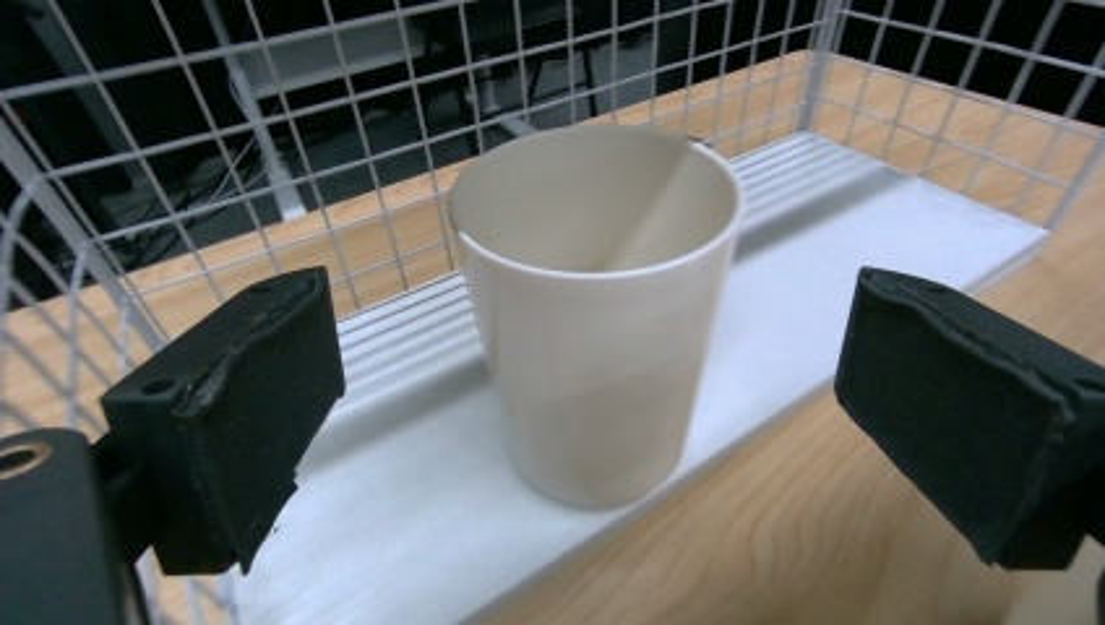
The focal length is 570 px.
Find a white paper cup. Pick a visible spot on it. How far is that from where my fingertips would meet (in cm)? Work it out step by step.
Where the fingertips would meet: at (603, 323), depth: about 11.2 cm
White paper cup: at (595, 207), depth: about 18.1 cm
Ahead = object depth - fingertip depth = 18.1 - 11.2 = 6.9 cm
Right of the fingertips: about 0.4 cm
Down from the fingertips: about -3.6 cm
Total distance = sqrt(ahead^2 + right^2 + down^2) = sqrt(6.9^2 + 0.4^2 + (-3.6)^2) = 7.8 cm
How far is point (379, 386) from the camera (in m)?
0.23
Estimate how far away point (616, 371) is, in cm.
13.9
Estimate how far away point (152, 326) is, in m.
0.23
